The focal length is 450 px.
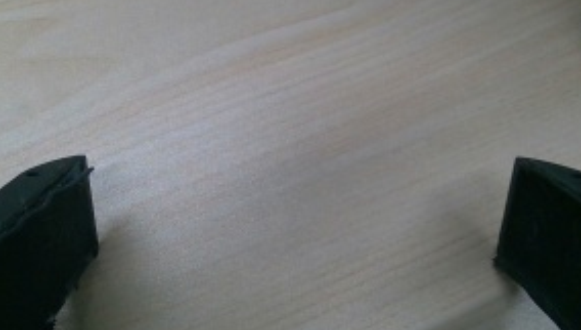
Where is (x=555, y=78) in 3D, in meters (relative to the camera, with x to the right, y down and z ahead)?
(0.075, -0.024, 0.130)

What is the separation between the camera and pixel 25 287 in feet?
0.214

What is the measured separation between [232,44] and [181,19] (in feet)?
0.060

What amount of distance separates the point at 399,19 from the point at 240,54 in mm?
50

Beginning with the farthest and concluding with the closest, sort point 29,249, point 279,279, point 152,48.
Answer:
point 152,48 > point 279,279 > point 29,249

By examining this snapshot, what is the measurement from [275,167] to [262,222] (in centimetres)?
1.5

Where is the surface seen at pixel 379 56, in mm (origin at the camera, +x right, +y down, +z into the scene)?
(25, -31, 130)

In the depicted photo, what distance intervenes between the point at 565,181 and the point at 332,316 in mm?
53

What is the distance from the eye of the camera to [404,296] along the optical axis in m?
0.102

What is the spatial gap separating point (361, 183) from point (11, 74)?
10.1 centimetres

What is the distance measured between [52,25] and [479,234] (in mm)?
131

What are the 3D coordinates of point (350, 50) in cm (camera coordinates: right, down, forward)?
(1.7, -3.3, 13.0)

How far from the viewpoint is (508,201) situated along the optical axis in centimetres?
8.7

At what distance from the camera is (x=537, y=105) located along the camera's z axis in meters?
0.126

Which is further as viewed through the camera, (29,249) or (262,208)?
(262,208)

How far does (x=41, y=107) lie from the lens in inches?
4.54

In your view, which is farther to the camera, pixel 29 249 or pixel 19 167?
pixel 19 167

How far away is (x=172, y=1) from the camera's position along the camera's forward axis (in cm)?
13.4

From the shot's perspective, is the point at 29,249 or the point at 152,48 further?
the point at 152,48

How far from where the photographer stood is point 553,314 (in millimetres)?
77

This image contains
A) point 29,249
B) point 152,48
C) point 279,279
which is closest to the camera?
point 29,249

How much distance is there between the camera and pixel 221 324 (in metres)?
0.096

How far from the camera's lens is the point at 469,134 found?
0.395 feet
